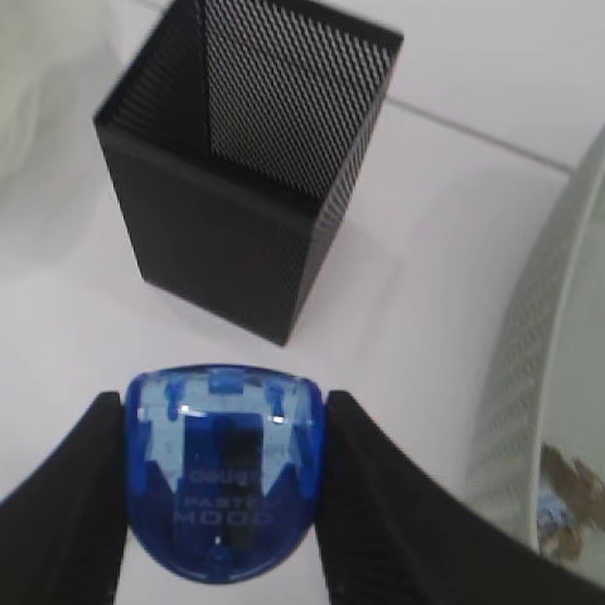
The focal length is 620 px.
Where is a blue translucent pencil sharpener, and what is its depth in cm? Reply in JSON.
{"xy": [223, 470], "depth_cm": 10.4}
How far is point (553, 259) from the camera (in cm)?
19.6
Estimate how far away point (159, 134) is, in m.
0.223
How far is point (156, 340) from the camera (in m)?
0.264
